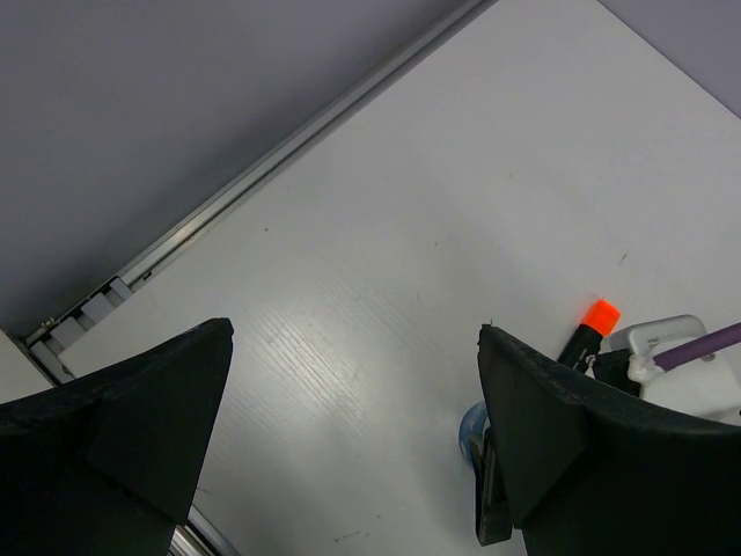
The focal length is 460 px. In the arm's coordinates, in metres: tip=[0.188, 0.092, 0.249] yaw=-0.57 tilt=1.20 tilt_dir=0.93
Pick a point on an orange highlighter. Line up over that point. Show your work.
Orange highlighter: pixel (600, 319)
Going straight down, the gripper lands at: (313, 391)
Offset right in the image: about 0.258 m
Offset up in the image: about 0.069 m
Image right, in the arm's axes = (cos(yaw), sin(yaw)) = (cos(-0.57), sin(-0.57)) = (0.842, -0.540)
Image up, in the arm's axes = (-sin(yaw), cos(yaw)) = (0.540, 0.842)
Move = offset right * image right + offset up * image up = 0.258 * (0.842, -0.540) + 0.069 * (0.540, 0.842) = (0.254, -0.081) m
New position = tip + move = (0.188, 0.092) + (0.254, -0.081) = (0.442, 0.011) m
Length of the move = sqrt(0.254^2 + (-0.081)^2) = 0.267 m
Lined up already (within 0.02 m)? 0.267 >= 0.02, so no
